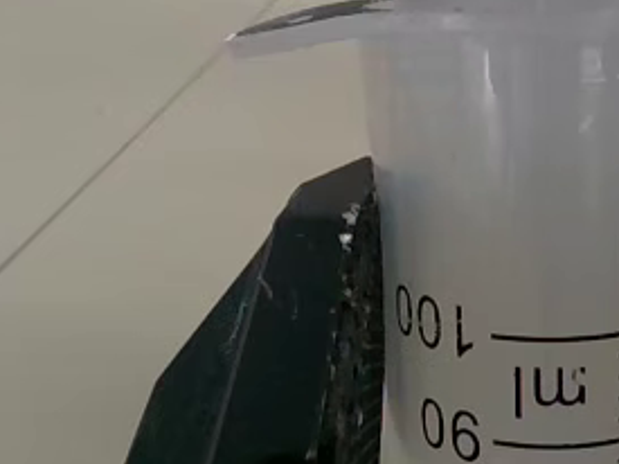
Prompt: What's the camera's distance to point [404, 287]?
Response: 8.8 centimetres

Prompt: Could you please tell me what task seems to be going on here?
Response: The gripper seems to be grasping or handling a large syringe-like container.

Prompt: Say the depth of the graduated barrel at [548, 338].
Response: 7.9 centimetres

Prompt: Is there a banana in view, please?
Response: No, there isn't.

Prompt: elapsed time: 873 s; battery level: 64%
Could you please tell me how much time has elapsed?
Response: The elapsed time is 873 s.

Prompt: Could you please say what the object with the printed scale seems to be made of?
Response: It seems to be made of translucent plastic.

